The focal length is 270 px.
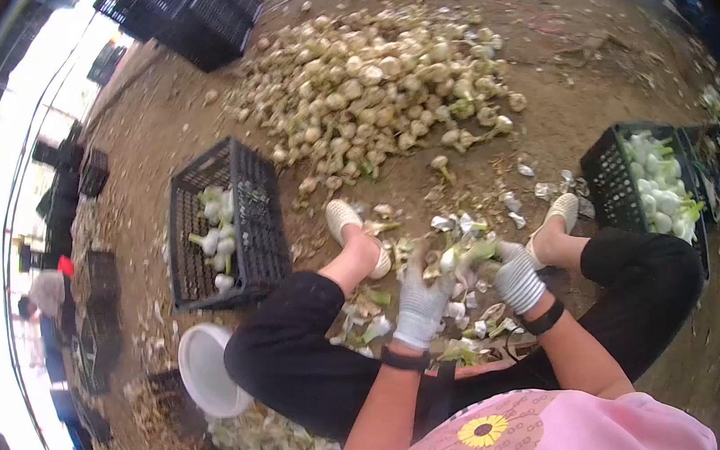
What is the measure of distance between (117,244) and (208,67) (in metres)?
1.19

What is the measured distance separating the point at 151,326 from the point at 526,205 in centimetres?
156.8

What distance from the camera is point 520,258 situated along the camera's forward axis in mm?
323

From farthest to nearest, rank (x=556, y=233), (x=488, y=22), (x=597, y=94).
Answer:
(x=488, y=22), (x=597, y=94), (x=556, y=233)

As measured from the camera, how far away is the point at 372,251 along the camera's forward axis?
639mm

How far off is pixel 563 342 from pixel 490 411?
141mm

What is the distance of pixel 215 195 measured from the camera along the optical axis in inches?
32.26

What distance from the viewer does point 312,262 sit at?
75.6cm

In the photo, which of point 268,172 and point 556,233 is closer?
point 556,233

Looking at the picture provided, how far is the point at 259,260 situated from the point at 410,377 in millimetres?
453

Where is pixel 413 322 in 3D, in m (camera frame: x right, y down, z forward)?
(0.069, 0.126, 0.333)

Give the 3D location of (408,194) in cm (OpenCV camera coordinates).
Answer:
(13.1, -8.2, 73.4)

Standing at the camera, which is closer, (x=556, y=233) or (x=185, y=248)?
(x=556, y=233)

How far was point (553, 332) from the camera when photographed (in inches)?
11.17

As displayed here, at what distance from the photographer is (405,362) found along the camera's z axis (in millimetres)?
331

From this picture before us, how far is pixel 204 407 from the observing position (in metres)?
0.53

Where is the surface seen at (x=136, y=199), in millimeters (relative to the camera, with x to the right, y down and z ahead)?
(-1282, -171, 1172)

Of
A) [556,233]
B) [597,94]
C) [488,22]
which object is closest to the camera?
[556,233]

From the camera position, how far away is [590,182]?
55.4 cm

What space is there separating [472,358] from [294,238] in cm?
58.1

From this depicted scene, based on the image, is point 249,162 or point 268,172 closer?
point 249,162

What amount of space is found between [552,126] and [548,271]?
431 mm

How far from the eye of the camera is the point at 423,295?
346 millimetres
